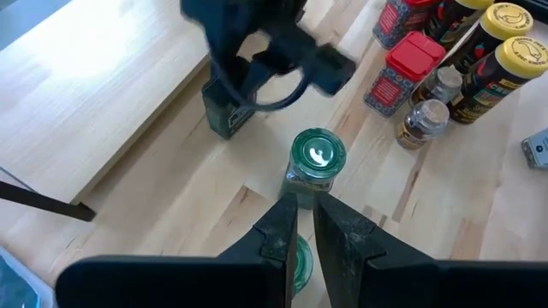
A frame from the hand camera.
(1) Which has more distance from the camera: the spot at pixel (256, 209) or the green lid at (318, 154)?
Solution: the spot at pixel (256, 209)
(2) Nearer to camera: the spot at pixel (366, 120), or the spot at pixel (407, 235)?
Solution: the spot at pixel (407, 235)
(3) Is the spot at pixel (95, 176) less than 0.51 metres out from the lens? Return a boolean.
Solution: true
